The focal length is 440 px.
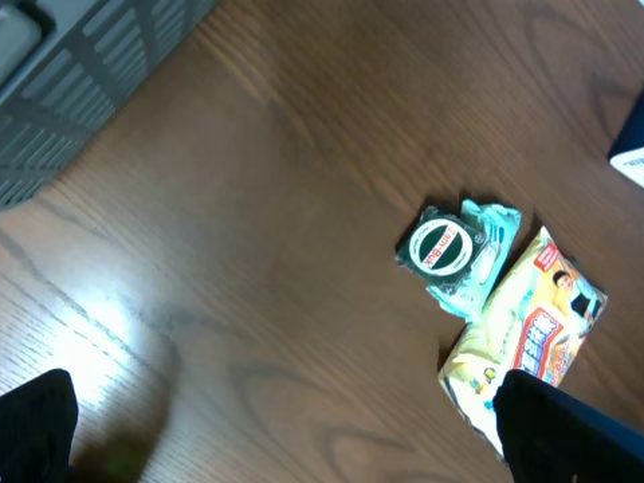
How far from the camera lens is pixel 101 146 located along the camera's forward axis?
1.203 feet

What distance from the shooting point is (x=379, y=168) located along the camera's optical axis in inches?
17.14

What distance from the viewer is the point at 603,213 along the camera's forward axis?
0.51 m

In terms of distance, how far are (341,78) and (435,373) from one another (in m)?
0.32

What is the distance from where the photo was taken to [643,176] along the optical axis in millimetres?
496

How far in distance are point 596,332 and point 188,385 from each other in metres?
0.45

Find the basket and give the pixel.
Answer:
(10, 109)

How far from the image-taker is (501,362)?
0.44m

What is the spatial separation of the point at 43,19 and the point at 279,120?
0.29 m

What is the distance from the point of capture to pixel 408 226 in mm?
449

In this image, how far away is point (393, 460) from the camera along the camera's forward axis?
1.546 feet

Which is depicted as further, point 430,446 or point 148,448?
point 430,446

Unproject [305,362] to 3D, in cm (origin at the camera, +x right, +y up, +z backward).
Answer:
(-1.8, -12.1, -43.5)

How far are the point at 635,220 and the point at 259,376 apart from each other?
1.479 feet

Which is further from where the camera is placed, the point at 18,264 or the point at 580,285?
the point at 580,285

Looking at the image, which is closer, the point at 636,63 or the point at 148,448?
the point at 148,448

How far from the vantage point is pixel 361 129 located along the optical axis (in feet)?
1.40

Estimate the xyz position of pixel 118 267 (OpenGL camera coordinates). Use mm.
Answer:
(-185, -24, -380)
